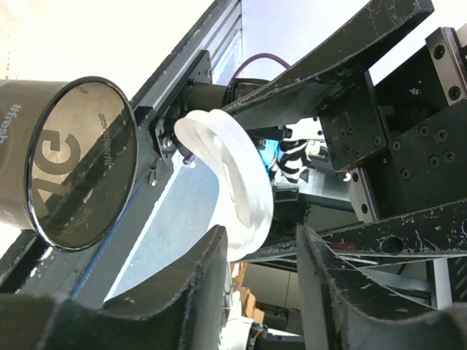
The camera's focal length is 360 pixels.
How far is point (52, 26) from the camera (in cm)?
25.9
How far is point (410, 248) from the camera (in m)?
0.15
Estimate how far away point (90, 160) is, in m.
0.22
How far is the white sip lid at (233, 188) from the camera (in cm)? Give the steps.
Physical size ≈ 6.2 cm
Endpoints: (206, 112), (256, 250)
Apparent size = √((256 − 206)² + (250 − 112)²) = 147 px
Depth = focal length × physical size / apparent size = 360 × 6.2 / 147 = 15.2 cm
